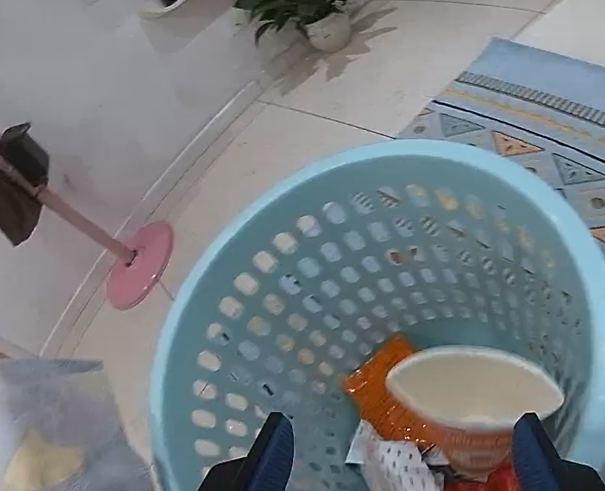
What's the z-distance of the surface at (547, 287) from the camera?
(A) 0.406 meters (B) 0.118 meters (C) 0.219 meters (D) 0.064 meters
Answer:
C
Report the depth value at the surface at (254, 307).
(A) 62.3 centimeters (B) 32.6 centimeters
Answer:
B
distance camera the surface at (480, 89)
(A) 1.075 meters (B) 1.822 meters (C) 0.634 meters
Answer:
C
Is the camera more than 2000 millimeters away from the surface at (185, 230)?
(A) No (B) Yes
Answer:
A
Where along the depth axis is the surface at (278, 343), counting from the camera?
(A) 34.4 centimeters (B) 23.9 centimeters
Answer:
A
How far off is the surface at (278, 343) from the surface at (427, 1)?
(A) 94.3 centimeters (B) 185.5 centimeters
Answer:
B
